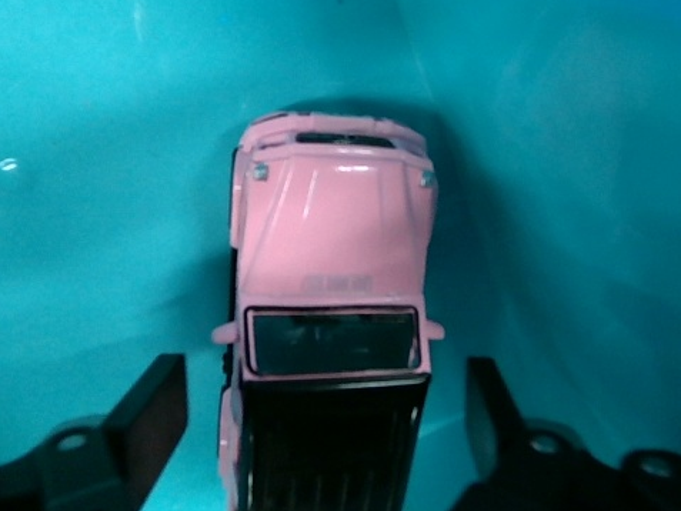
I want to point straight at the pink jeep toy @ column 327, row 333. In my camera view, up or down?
up
